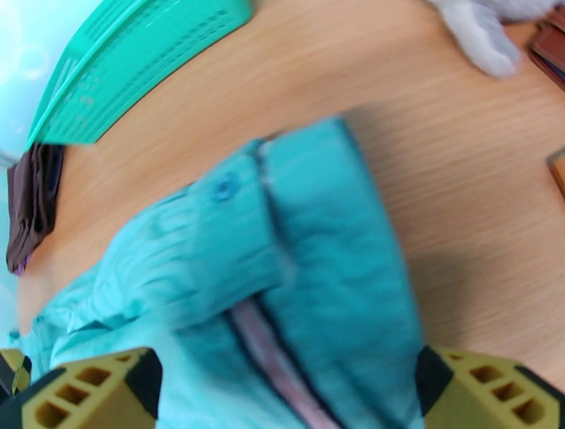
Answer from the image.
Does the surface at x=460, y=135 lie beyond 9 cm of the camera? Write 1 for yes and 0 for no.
1
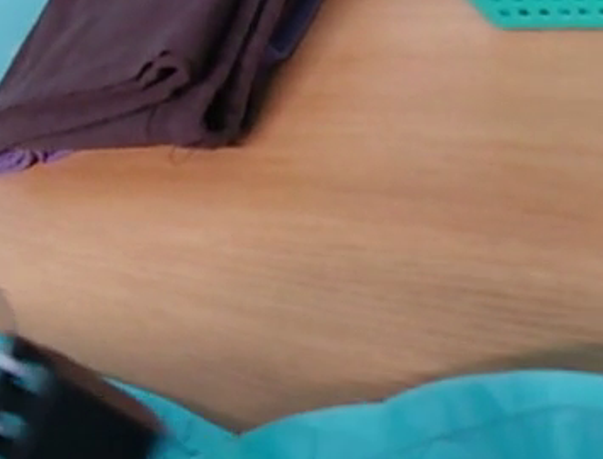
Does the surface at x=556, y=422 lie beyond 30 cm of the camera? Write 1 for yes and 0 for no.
0
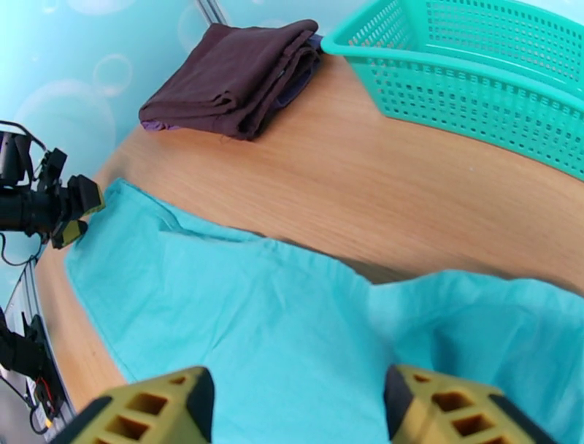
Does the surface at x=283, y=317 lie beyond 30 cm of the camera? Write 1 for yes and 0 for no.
0
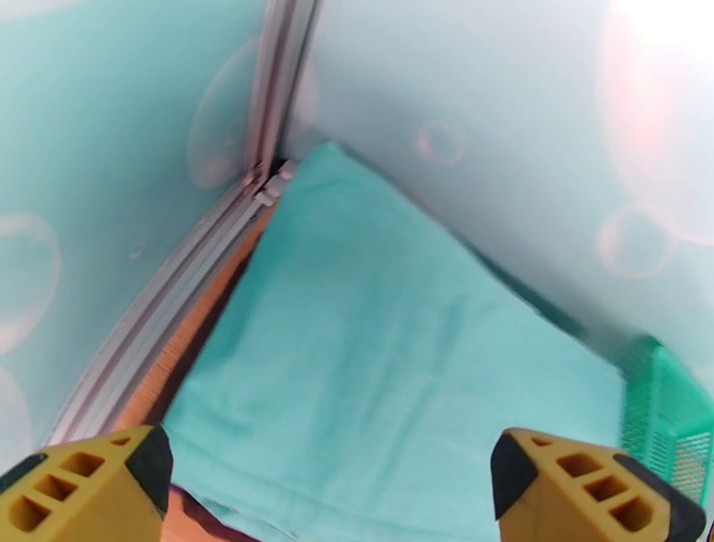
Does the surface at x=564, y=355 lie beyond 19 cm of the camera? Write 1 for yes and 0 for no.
1
